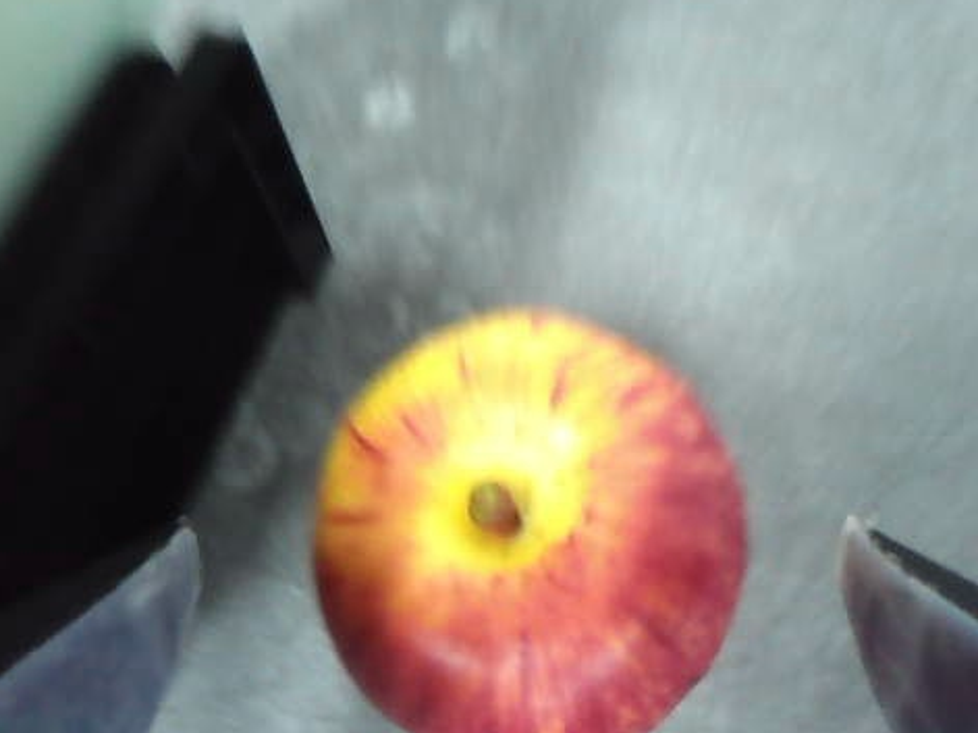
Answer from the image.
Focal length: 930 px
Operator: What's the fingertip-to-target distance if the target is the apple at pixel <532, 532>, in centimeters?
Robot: 0.3 centimeters.
